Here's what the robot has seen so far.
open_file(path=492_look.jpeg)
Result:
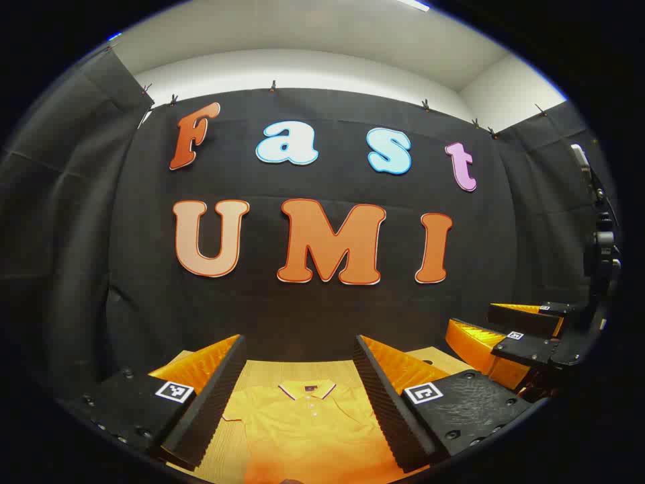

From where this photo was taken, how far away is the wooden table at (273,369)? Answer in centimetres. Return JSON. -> {"answer_cm": 65.3}
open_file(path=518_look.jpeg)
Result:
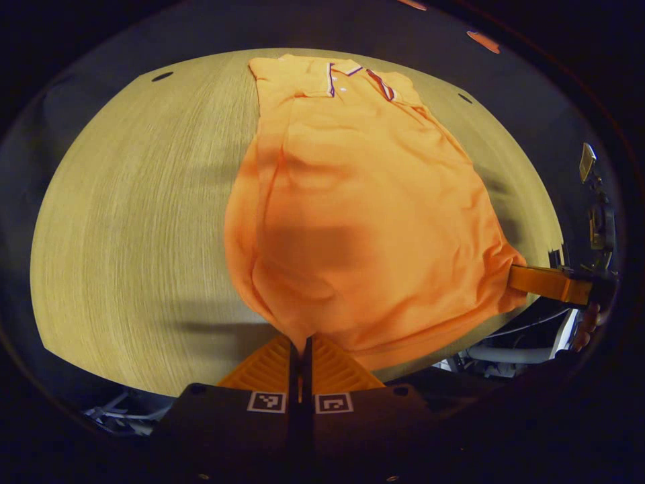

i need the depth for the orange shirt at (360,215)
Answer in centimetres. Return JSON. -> {"answer_cm": 17.7}
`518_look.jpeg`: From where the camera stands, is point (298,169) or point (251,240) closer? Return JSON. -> {"answer": "point (251,240)"}
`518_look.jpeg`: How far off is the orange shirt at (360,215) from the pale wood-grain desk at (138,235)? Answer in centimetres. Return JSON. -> {"answer_cm": 19.9}
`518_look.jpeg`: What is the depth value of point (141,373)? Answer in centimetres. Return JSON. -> {"answer_cm": 10.2}
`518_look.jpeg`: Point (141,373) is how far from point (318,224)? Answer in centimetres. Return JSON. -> {"answer_cm": 22.4}
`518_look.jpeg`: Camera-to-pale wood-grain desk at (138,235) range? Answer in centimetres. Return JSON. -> {"answer_cm": 14.1}
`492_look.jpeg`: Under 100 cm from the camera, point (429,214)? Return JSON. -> {"answer": true}
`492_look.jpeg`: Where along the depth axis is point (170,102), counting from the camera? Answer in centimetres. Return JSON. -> {"answer_cm": 80.4}
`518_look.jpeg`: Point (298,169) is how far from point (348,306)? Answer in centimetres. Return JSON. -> {"answer_cm": 13.5}
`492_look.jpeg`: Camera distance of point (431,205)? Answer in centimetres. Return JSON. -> {"answer_cm": 78.8}
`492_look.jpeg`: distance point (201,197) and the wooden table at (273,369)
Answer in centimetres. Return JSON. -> {"answer_cm": 79.4}
